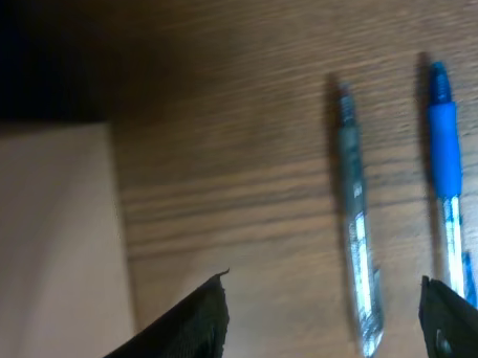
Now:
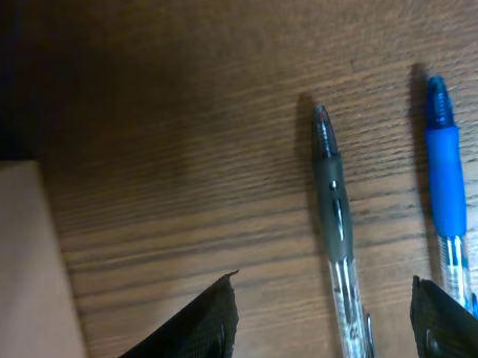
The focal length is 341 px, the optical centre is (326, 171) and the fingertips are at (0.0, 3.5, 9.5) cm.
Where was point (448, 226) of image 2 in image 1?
[445, 192]
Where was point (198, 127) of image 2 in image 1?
[241, 100]
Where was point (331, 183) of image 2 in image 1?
[349, 151]
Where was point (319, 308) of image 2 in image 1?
[334, 261]
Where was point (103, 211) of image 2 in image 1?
[158, 170]
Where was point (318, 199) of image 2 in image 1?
[338, 164]
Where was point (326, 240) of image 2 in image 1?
[343, 202]
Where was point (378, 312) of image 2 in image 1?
[385, 267]
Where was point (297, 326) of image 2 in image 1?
[314, 277]
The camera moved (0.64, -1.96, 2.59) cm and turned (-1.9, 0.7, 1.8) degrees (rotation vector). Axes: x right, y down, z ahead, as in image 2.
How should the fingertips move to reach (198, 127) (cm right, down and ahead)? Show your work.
Match in image 1: (241, 100)
Lens distortion: small
Corrected for the turn = (241, 100) rotated by (1.9, -0.7, -1.8) degrees = (234, 91)
Disparity in x = 234 - 198 = 36 px
Pixels from centre = 234 - 326 = -92 px
Depth = (focal length * move right - pixels from centre * move ahead) / disparity = (341 * 0.64 - (-92) * 2.59) / 36 = (218.24 - (-238.28)) / 36 = 456.52 / 36 = 12.7 cm
Right of the camera = (x - centre x) * depth / focal length = (198 - 326) * 12.7 / 341 = -4.8 cm
Down from the camera = (y - centre y) * depth / focal length = (127 - 171) * 12.7 / 341 = -1.6 cm
Offset = (right, down, depth) - fingertips = (-4.8, -1.6, 12.7) - (0.0, 3.5, 9.5) = (-4.8, -5.1, 3.2) cm
Between the fingers? no
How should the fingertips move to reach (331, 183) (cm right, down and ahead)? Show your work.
Match in image 1: (349, 151)
Lens distortion: small
Corrected for the turn = (349, 151) rotated by (1.9, -0.7, -1.8) degrees = (344, 139)
Disparity in y = 139 - 183 = -44 px
Pixels from centre = 139 - 171 = -32 px
Depth = (focal length * move down - pixels from centre * move ahead) / disparity = (341 * (-1.96) - (-32) * 2.59) / (-44) = (-668.36 - (-82.88)) / (-44) = -585.48 / (-44) = 13.3 cm
Right of the camera = (x - centre x) * depth / focal length = (331 - 326) * 13.3 / 341 = 0.2 cm
Down from the camera = (y - centre y) * depth / focal length = (183 - 171) * 13.3 / 341 = 0.5 cm
Offset = (right, down, depth) - fingertips = (0.2, 0.5, 13.3) - (0.0, 3.5, 9.5) = (0.2, -3.0, 3.8) cm
Between the fingers? no
